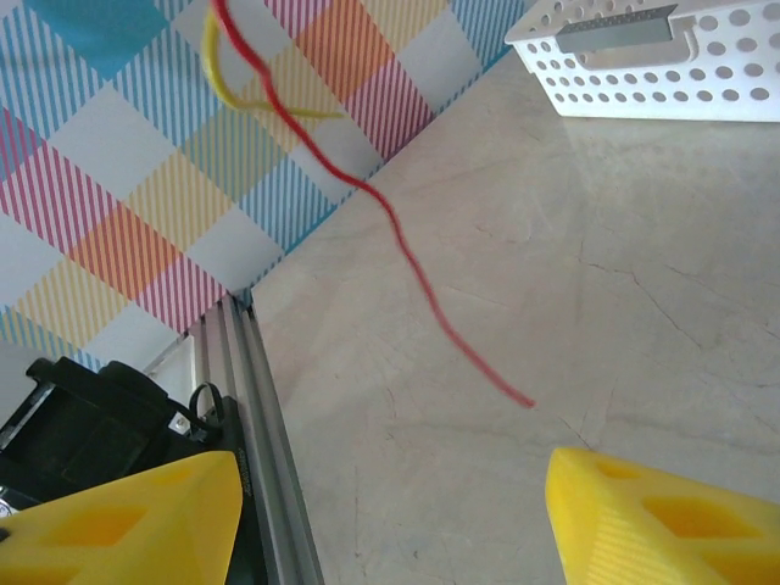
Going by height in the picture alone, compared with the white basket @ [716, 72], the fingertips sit lower.
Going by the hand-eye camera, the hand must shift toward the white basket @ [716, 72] up.
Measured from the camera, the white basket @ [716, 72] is 0.257 m away.
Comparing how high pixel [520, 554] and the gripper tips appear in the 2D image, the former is lower.
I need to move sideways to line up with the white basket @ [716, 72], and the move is 0.177 m to the right.
